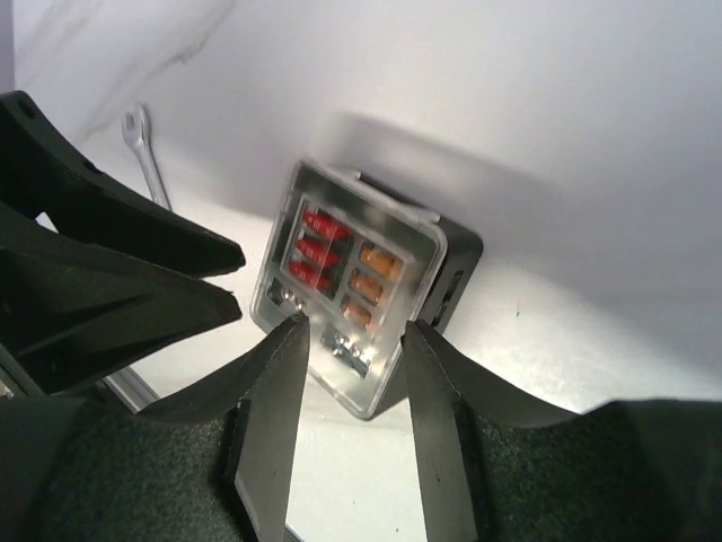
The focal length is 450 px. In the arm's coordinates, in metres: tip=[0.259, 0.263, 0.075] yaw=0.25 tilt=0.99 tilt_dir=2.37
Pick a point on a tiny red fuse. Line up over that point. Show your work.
Tiny red fuse: at (299, 270)
Going straight down, the gripper lands at: (400, 312)
Gap right in the picture: about -0.053 m
Gap up in the picture: about 0.014 m
Picture right, in the arm's axes = (cos(yaw), sin(yaw)) = (cos(0.25), sin(0.25)) = (0.969, 0.247)
Picture up, in the arm's axes = (-sin(yaw), cos(yaw)) = (-0.247, 0.969)
Move = gap right * picture right + gap up * picture up = -0.053 * (0.969, 0.247) + 0.014 * (-0.247, 0.969) = (-0.055, 0.000) m
Goal = tip + move = (0.259, 0.263) + (-0.055, 0.000) = (0.204, 0.263) m
Distance to move = sqrt((-0.055)^2 + 0.000^2) = 0.055 m
Already lined up (within 0.02 m)? 0.055 >= 0.02, so no
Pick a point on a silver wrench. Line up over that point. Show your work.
Silver wrench: at (137, 121)
Going straight down, the gripper lands at: (400, 312)
Gap right in the picture: about -0.261 m
Gap up in the picture: about 0.118 m
Picture right, in the arm's axes = (cos(yaw), sin(yaw)) = (cos(0.25), sin(0.25)) = (0.969, 0.247)
Picture up, in the arm's axes = (-sin(yaw), cos(yaw)) = (-0.247, 0.969)
Move = gap right * picture right + gap up * picture up = -0.261 * (0.969, 0.247) + 0.118 * (-0.247, 0.969) = (-0.282, 0.050) m
Goal = tip + move = (0.259, 0.263) + (-0.282, 0.050) = (-0.023, 0.313) m
Distance to move = sqrt((-0.282)^2 + 0.050^2) = 0.286 m
Already lined up (within 0.02 m)? 0.286 >= 0.02, so no
